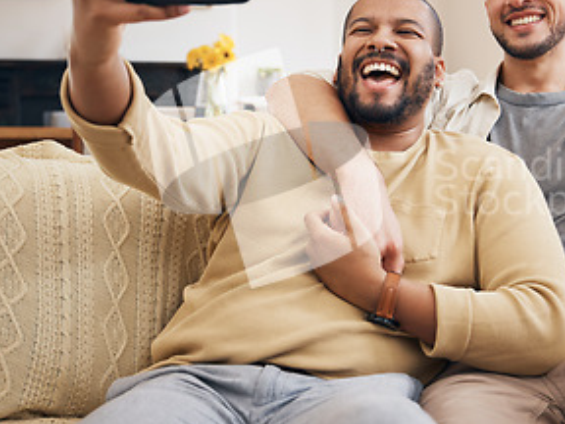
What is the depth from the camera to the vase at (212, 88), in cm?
332.8
